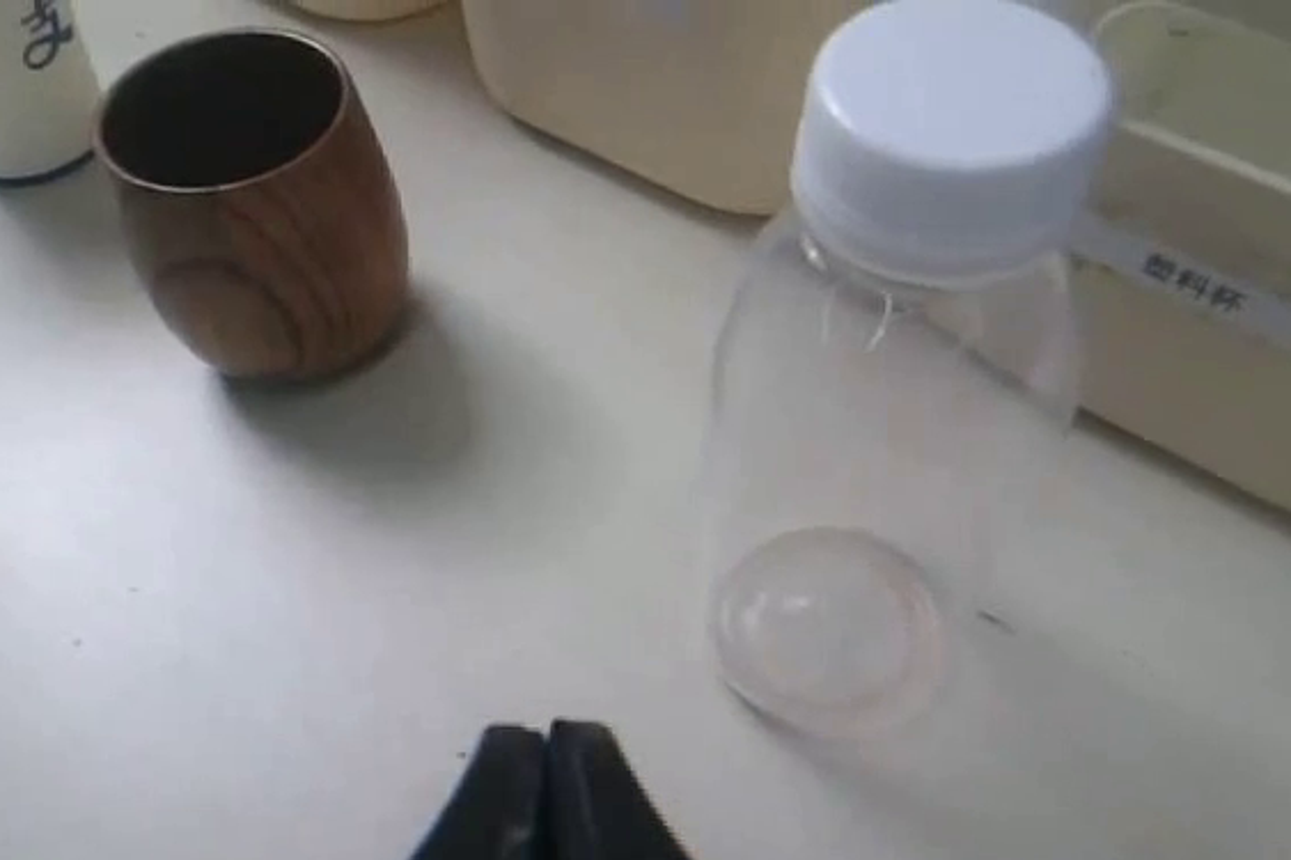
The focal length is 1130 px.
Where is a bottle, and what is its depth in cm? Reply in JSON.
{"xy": [895, 356], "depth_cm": 17.1}
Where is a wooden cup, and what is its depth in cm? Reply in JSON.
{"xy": [232, 138], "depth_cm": 32.4}
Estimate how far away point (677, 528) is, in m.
0.29
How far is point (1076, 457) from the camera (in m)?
0.30
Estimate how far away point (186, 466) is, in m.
0.32
